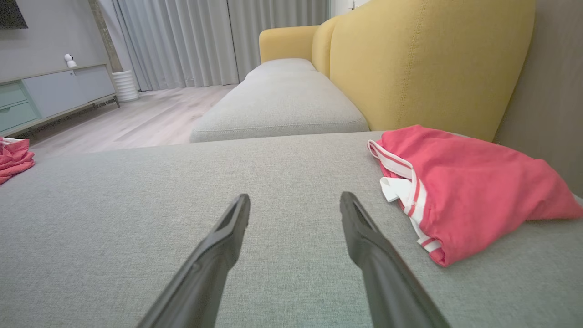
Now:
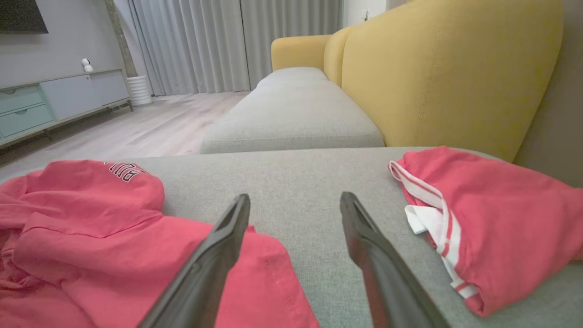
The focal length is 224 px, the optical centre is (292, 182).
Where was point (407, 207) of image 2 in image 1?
[382, 179]
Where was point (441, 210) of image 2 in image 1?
[411, 179]
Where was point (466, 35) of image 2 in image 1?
[443, 22]
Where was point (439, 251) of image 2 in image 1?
[406, 212]
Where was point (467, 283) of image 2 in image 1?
[431, 239]
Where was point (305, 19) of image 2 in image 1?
[292, 11]
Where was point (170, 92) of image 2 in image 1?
[157, 86]
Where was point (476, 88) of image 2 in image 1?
[454, 73]
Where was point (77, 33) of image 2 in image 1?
[59, 28]
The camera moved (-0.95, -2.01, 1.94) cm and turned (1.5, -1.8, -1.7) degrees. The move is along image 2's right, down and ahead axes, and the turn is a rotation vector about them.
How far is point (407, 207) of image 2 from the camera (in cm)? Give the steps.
In image 1: (382, 179)
Lens distortion: small
With the camera's turn undone = (382, 179) rotated by (-1.5, 1.8, 1.7) degrees = (390, 188)
Disparity in y = 188 - 207 = -19 px
Pixels from centre = 188 - 182 = 6 px
Depth = (focal length × move down - pixels from centre × move ahead) / disparity = (224 × (-2.01) - 6 × 1.94) / (-19) = (-450.24 - 11.64) / (-19) = -461.88 / (-19) = 24.3 cm
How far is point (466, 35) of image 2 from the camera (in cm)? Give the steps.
In image 1: (443, 22)
Lens distortion: too large to triangulate
Depth by eye ≈ 43.8 cm
